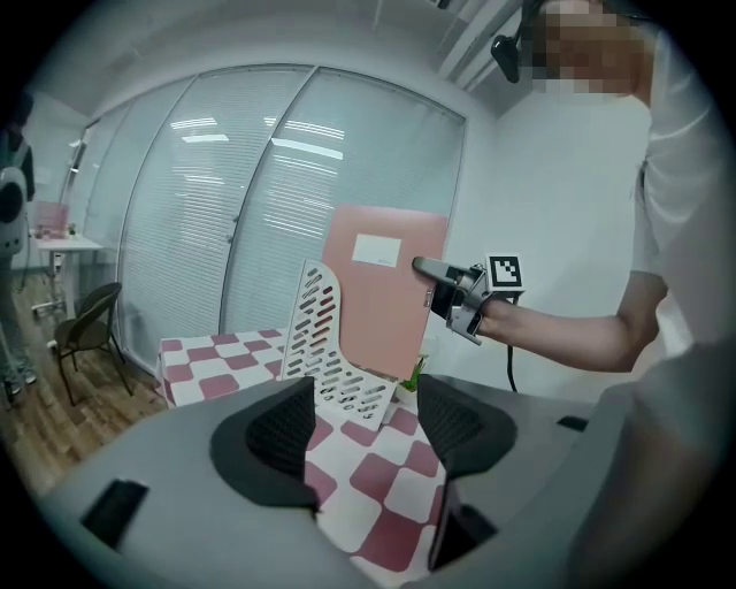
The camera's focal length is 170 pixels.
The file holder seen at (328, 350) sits 34.5 cm from the camera.
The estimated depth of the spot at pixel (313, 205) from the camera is 79.6 cm.
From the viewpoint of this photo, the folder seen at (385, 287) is 31.7 cm away.
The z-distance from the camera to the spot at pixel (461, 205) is 89.1 cm.
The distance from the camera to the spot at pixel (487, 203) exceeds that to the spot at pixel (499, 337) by 65.0 cm.
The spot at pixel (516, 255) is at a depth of 23.3 cm.
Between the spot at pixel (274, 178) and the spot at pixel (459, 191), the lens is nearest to the spot at pixel (274, 178).
